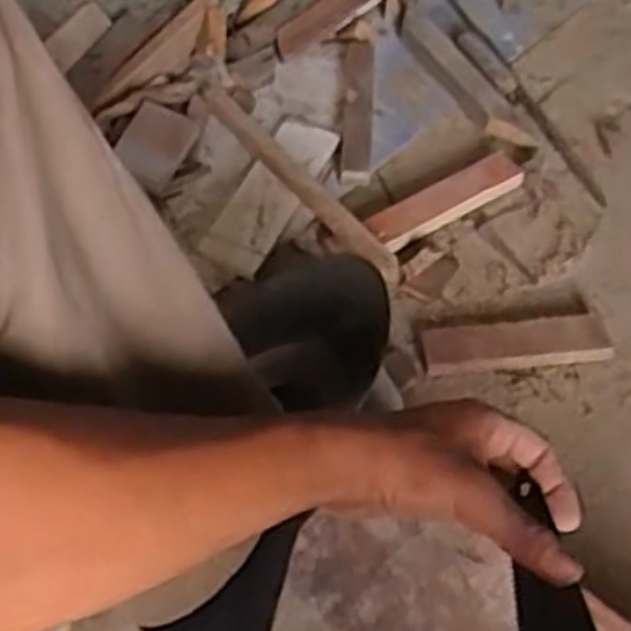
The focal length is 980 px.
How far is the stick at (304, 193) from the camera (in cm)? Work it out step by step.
Opposite edges: (203, 88), (399, 283)
Physical size ≈ 25.1 cm
Size in the image = √((399 - 203)² + (283 - 88)²) = 276 px
Distance = focal length × physical size / size in the image = 980 × 25.1 / 276 = 89.1 cm
